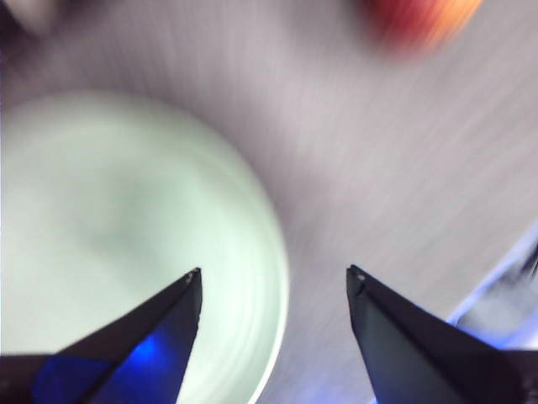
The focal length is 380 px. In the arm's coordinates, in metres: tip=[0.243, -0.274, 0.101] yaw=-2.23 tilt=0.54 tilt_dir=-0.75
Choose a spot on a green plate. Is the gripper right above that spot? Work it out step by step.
Green plate: at (123, 195)
Where the gripper would land: (267, 276)
Error right in the picture ~ -0.085 m
Error up in the picture ~ 0.048 m
Picture right, in the arm's axes = (cos(yaw), sin(yaw)) = (cos(-2.23), sin(-2.23)) = (-0.612, -0.790)
Picture up, in the arm's axes = (-sin(yaw), cos(yaw)) = (0.790, -0.612)
Move = error right * picture right + error up * picture up = -0.085 * (-0.612, -0.790) + 0.048 * (0.790, -0.612) = (0.090, 0.038) m
Goal = tip + move = (0.243, -0.274) + (0.090, 0.038) = (0.333, -0.236) m
Length of the move = sqrt(0.090**2 + 0.038**2) = 0.098 m
Lined up (within 0.02 m)? 0.098 >= 0.02, so no
